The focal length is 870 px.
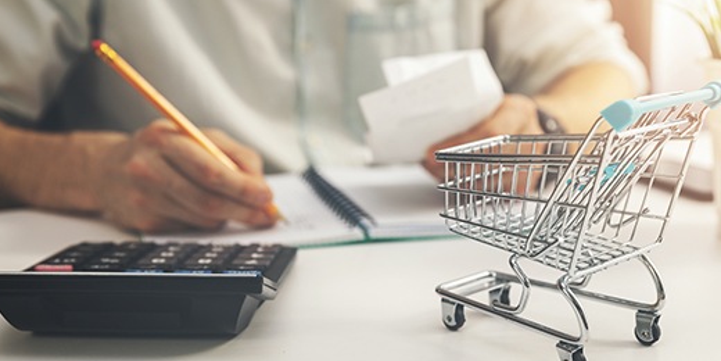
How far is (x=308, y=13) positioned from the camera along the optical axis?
113cm

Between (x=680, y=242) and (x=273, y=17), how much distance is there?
0.61m

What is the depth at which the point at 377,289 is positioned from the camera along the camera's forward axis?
1.92 ft

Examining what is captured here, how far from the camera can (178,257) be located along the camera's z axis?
0.53 m

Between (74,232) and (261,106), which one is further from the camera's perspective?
(261,106)

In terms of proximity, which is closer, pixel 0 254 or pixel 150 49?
pixel 0 254

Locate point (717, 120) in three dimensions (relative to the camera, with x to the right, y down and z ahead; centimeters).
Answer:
(27, -5, 67)

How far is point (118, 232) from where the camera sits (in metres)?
0.76

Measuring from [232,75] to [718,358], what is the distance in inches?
31.0

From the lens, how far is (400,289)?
584mm

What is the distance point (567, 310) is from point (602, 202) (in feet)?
0.30

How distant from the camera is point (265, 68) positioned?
3.67ft

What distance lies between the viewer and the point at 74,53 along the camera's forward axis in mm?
1087

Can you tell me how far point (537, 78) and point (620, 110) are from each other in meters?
0.80

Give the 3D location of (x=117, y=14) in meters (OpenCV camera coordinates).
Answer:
(-0.30, -0.20, 1.06)

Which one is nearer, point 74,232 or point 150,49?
point 74,232

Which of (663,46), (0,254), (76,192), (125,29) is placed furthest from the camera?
(663,46)

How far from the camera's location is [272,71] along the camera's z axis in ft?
3.68

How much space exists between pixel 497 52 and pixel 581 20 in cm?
15

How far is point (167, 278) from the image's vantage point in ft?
1.54

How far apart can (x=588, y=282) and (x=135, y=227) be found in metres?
0.39

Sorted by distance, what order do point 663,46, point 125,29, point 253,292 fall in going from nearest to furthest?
point 253,292, point 125,29, point 663,46

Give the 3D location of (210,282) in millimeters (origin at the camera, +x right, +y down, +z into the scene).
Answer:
(-81, 55, 466)
